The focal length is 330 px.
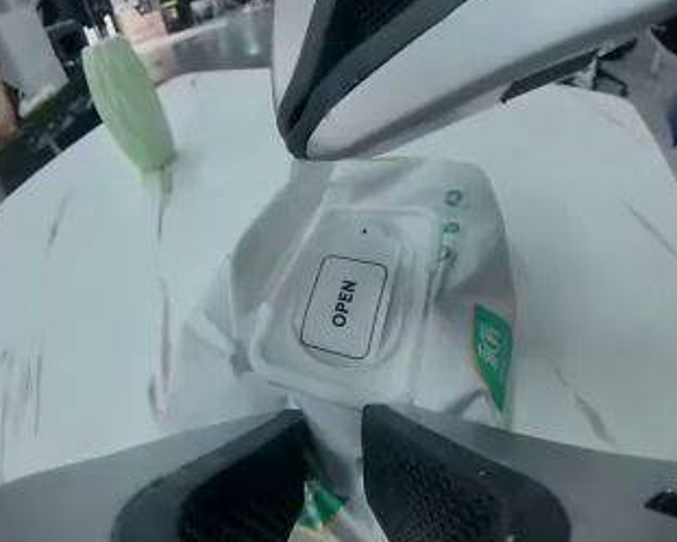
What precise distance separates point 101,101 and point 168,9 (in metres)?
6.600

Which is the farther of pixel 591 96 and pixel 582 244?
pixel 591 96

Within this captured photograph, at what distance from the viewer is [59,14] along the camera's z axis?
2105mm

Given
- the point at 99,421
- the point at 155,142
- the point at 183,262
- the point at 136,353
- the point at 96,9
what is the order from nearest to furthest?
the point at 99,421 → the point at 136,353 → the point at 183,262 → the point at 155,142 → the point at 96,9

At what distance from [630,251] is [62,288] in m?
0.371

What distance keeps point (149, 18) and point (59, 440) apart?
6484 millimetres

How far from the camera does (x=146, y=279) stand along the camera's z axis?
0.191m

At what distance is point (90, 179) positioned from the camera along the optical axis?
0.294m

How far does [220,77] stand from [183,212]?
363 mm

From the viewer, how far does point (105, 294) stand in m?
0.186

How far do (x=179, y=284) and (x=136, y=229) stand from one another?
0.083 meters

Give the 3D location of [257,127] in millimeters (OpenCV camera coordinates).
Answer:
(-83, -148, 313)

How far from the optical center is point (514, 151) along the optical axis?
0.759 ft

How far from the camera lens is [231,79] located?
1.470 feet

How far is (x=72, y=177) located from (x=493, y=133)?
444mm

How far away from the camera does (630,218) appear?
172 millimetres

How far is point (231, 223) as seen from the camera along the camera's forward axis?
0.216 meters

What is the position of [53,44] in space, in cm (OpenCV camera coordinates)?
(-268.5, -209.4, 205.6)

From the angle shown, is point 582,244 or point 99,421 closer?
point 99,421

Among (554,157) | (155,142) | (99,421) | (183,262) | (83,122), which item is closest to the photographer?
(99,421)

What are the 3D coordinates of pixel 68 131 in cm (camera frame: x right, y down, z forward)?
(-128.8, -64.9, 120.9)

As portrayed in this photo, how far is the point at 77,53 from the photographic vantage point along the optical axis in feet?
8.011
